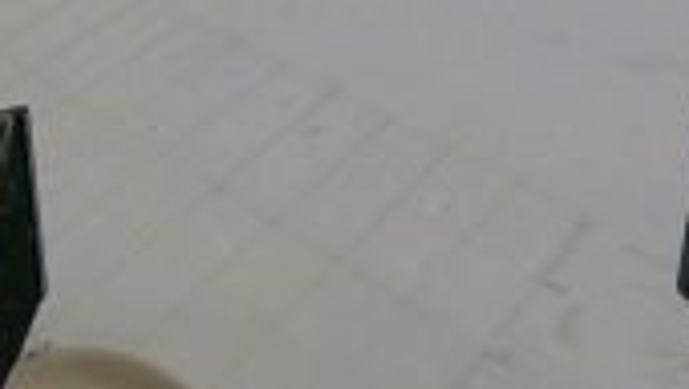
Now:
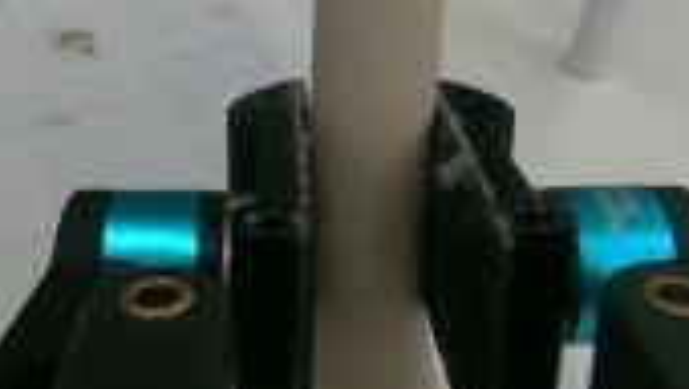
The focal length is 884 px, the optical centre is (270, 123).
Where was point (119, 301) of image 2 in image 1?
on the gripper
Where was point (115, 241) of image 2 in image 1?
on the gripper
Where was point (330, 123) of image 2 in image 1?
moved
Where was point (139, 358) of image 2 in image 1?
on the gripper
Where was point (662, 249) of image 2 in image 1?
on the gripper
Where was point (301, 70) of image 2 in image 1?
out of view
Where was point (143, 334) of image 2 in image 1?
on the gripper
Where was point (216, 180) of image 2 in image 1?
out of view
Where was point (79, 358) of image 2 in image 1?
on the gripper
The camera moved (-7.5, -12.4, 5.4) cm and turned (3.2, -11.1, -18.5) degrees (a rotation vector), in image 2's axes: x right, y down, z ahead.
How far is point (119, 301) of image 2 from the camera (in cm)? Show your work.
In image 1: it moves with the camera, so can't triangulate
Depth ≈ 6.7 cm
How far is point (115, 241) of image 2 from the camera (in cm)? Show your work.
In image 1: it moves with the camera, so can't triangulate
Depth ≈ 8.3 cm
